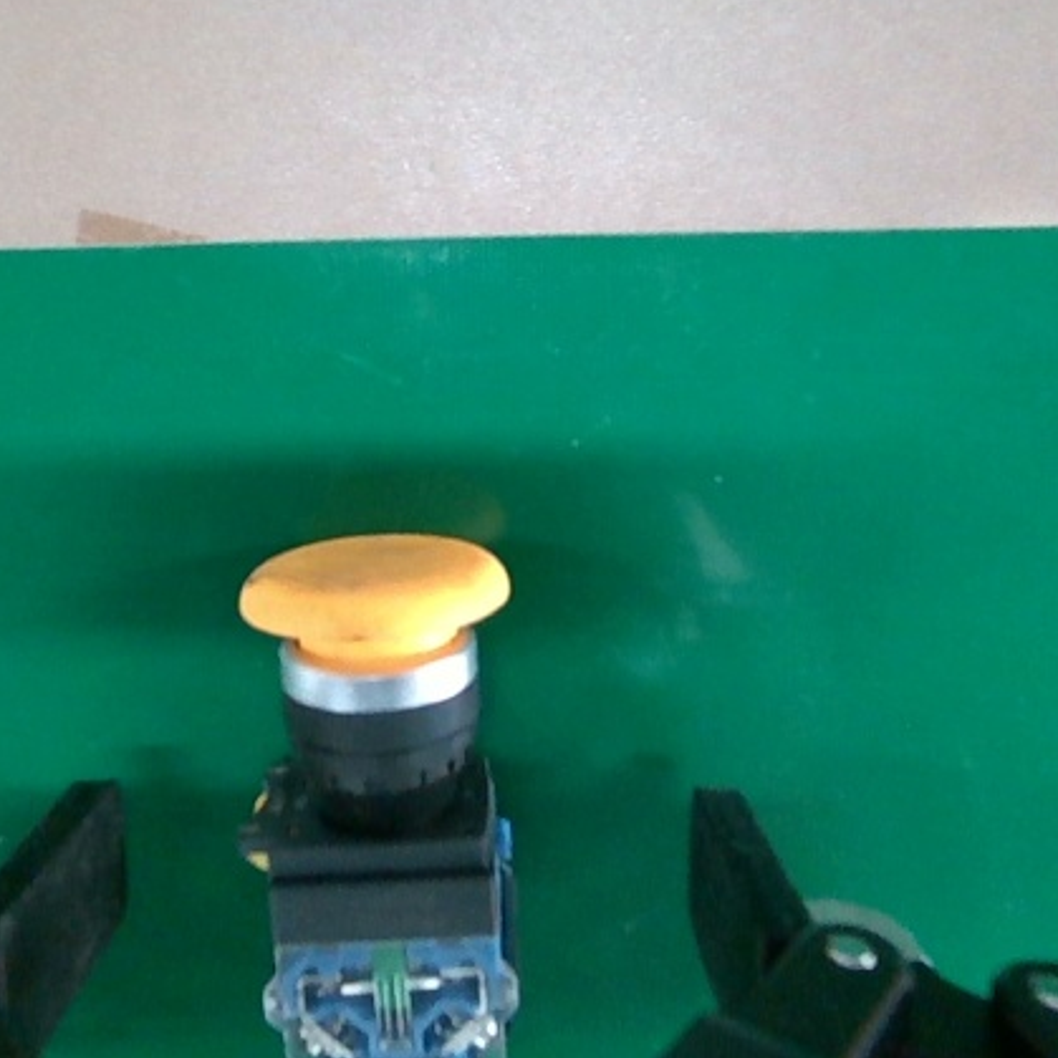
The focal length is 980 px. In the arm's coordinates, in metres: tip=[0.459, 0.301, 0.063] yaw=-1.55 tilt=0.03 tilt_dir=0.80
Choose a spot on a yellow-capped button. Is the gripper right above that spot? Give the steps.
Yellow-capped button: pixel (377, 720)
Going straight down, the gripper lands at: (417, 814)
Gap right in the picture ≈ -0.003 m
Gap up in the picture ≈ 0.026 m
Picture right, in the arm's axes = (cos(yaw), sin(yaw)) = (cos(-1.55), sin(-1.55)) = (0.021, -1.000)
Picture up, in the arm's axes = (-sin(yaw), cos(yaw)) = (1.000, 0.021)
Move = gap right · picture right + gap up · picture up = -0.003 · (0.021, -1.000) + 0.026 · (1.000, 0.021) = (0.026, 0.004) m
Goal = tip + move = (0.459, 0.301) + (0.026, 0.004) = (0.485, 0.305) m
Length of the move = √(0.026² + 0.004²) = 0.026 m
Lined up (within 0.02 m)? 0.026 ≥ 0.02, so no
